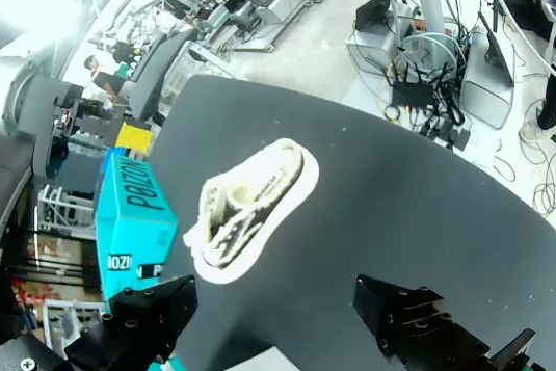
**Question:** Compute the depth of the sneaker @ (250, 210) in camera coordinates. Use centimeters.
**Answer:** The depth is 24.6cm.

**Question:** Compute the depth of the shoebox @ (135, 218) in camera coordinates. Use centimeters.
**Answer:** The depth is 40.6cm.

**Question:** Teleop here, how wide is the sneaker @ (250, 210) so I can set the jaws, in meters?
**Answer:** I'd estimate 0.113m.

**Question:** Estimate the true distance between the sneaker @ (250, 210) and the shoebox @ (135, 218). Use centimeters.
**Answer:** Roughly 31.9cm.

